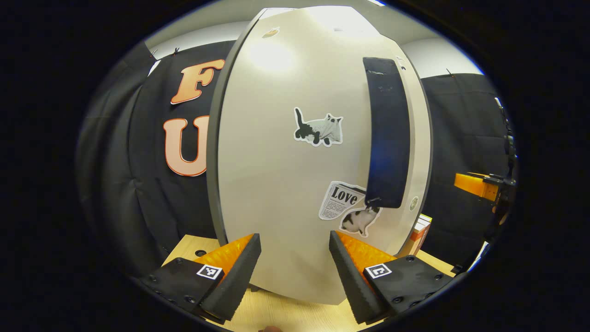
Operator: How far away from the viewer does the surface at (203, 73) sit?
A: 1026 millimeters B: 533 millimeters
Robot: B
Operator: From the camera's point of view, is the surface at (261, 164) more than 400 millimeters away?
A: Yes B: No
Robot: B
Operator: How much distance separates the camera from the surface at (202, 195)?
A: 643 millimeters B: 244 millimeters C: 396 millimeters
Robot: A
Operator: How far is the surface at (198, 73) from where the picture was taken?
A: 286 millimeters B: 528 millimeters
Robot: B
Operator: If I'm looking through this camera, how far away is the surface at (276, 157)?
A: 362 millimeters B: 209 millimeters
Robot: B
